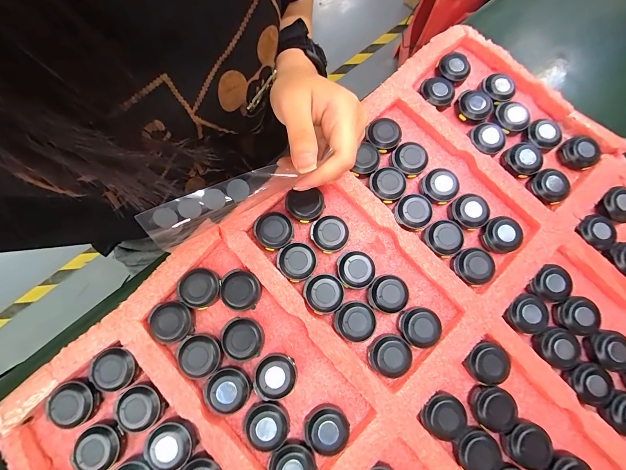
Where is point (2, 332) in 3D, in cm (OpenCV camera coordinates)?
(-97.1, 30.5, 92.8)

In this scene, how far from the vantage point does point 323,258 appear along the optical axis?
9.38 inches

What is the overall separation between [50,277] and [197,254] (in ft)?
3.513

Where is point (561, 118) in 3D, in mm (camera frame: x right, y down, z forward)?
(225, -106, 269)

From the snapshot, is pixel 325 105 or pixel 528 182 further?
pixel 528 182

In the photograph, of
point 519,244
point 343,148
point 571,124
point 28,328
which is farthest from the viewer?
point 28,328

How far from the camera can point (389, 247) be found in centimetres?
24.2

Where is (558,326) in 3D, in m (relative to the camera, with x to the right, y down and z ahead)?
(0.186, 0.069, 0.225)

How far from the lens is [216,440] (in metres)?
0.195

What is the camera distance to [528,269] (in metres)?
0.231

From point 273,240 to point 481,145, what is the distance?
0.196 metres

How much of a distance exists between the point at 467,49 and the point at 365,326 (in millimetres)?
279

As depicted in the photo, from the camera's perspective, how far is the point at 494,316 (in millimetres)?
222

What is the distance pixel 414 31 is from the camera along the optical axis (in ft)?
3.549

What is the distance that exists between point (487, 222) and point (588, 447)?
172 mm

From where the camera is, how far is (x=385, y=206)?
240 millimetres

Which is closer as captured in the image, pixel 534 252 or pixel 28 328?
pixel 534 252

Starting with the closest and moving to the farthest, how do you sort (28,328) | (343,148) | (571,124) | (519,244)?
(343,148) → (519,244) → (571,124) → (28,328)

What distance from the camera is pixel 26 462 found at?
18.9 centimetres

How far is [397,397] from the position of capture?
0.207 meters

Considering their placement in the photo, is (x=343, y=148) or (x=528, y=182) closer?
(x=343, y=148)

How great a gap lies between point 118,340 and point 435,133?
0.297 metres

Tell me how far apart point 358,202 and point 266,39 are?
0.424 feet
